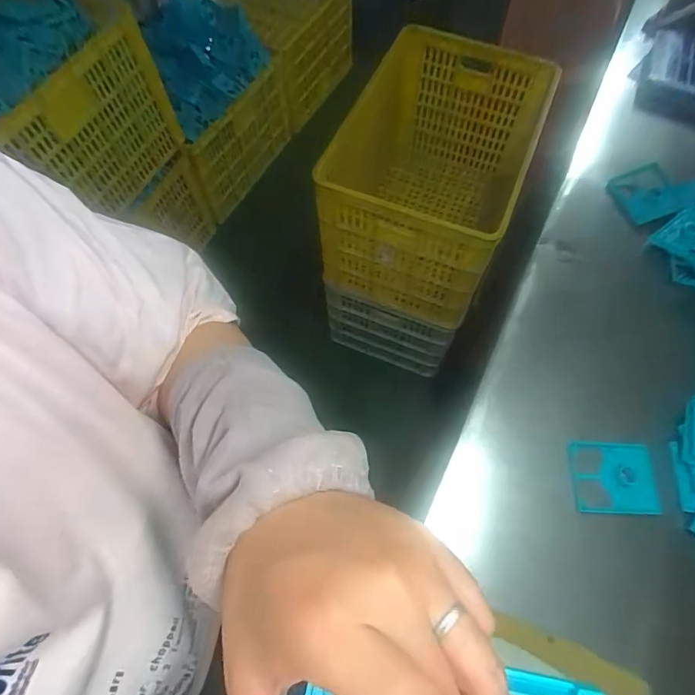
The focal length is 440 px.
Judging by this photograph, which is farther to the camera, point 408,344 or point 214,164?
point 214,164

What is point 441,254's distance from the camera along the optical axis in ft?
3.262

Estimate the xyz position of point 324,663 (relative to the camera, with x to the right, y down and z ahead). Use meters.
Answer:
(-0.007, 0.097, 0.131)

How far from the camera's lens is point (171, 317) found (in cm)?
29.8

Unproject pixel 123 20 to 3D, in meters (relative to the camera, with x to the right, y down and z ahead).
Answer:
(-0.591, -0.866, 1.220)

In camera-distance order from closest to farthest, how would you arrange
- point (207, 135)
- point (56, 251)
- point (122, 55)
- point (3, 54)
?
1. point (56, 251)
2. point (3, 54)
3. point (122, 55)
4. point (207, 135)

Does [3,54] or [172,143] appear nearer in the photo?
[3,54]

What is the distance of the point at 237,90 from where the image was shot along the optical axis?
5.819 feet

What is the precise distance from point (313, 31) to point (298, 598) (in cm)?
265.8

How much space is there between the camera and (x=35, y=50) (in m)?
1.087

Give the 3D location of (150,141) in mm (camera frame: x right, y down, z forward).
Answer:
(-601, -628, 1395)

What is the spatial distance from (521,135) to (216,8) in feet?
4.123

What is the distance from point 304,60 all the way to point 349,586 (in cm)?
262.1

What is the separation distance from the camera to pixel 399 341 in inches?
57.40

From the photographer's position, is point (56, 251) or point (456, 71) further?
point (456, 71)

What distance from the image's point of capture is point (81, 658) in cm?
23.7

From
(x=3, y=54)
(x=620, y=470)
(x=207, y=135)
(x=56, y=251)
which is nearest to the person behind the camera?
(x=56, y=251)

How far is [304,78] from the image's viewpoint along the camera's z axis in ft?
7.558

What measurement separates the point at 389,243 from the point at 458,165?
2.465ft

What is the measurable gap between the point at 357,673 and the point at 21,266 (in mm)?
225

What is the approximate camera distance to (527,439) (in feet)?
2.176

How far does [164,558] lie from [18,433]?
0.444 ft

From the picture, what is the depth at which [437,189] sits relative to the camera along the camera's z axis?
1.510 meters
